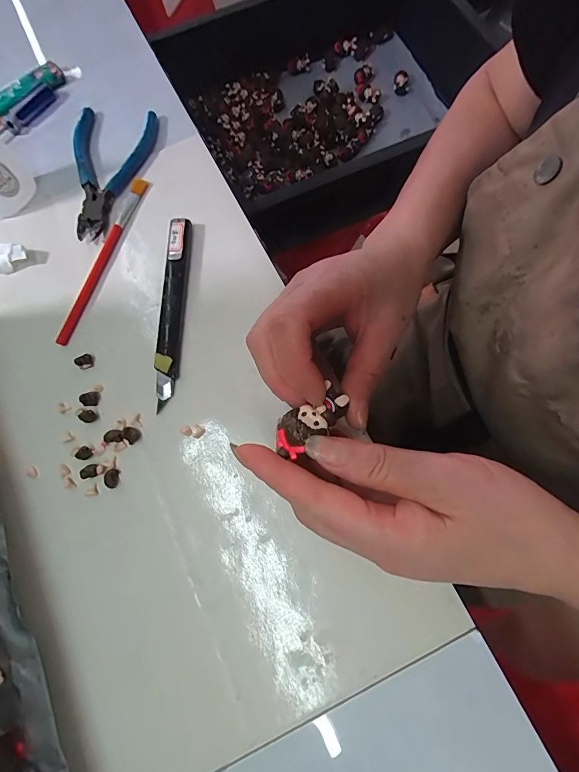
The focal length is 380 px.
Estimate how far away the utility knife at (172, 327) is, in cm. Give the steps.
Opposite edges: (180, 217), (160, 412)
True size parallel to the image plane ≈ 13.6 cm
Size in pixels = √((180 − 160)² + (412 − 217)²) = 196 px
Distance from the camera = focal length × true size / size in pixels = 380 × 13.6 / 196 = 26.4 cm
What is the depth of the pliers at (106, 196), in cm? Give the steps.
Opposite edges: (87, 108), (82, 241)
True size parallel to the image plane ≈ 10.4 cm
Size in pixels = √((87 − 82)² + (241 − 108)²) = 133 px
Distance from the camera = focal length × true size / size in pixels = 380 × 10.4 / 133 = 29.7 cm
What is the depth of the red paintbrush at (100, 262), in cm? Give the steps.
Opposite edges: (144, 179), (57, 344)
True size parallel to the image plane ≈ 13.8 cm
Size in pixels = √((144 − 57)² + (344 − 179)²) = 187 px
Distance from the camera = focal length × true size / size in pixels = 380 × 13.8 / 187 = 28.0 cm
